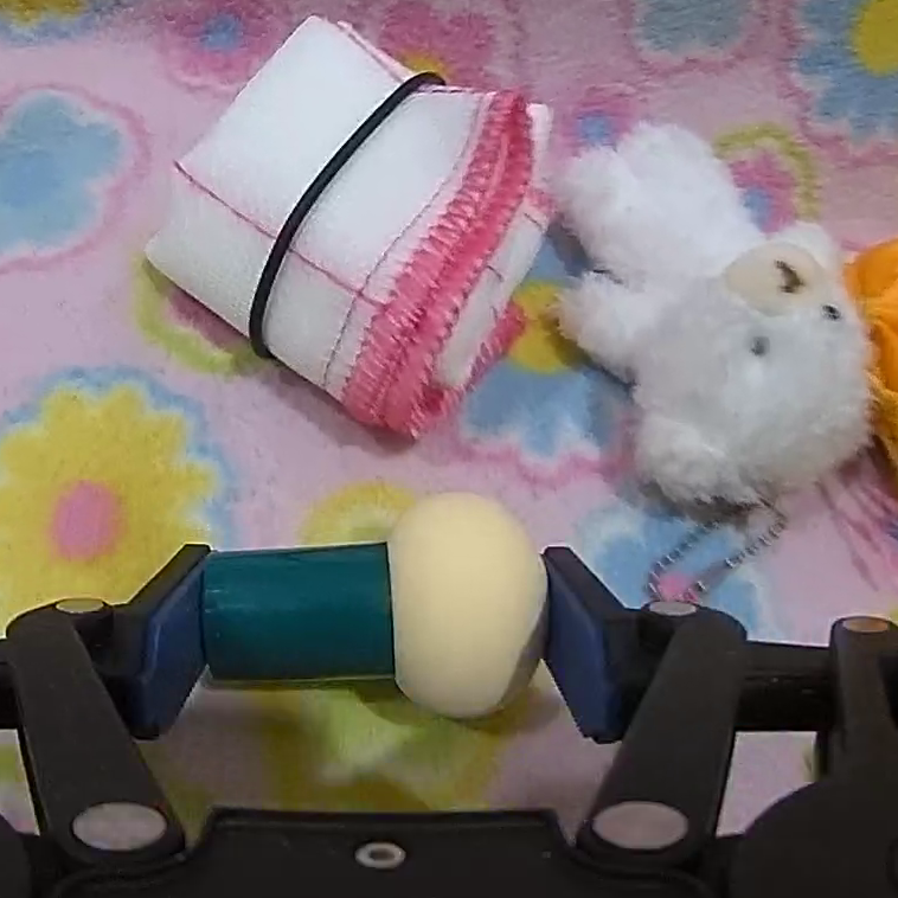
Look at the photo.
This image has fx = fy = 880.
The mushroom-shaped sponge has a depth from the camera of thirteen centimetres.
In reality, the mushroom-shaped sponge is two centimetres wide.
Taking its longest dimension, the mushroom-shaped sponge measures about four centimetres.
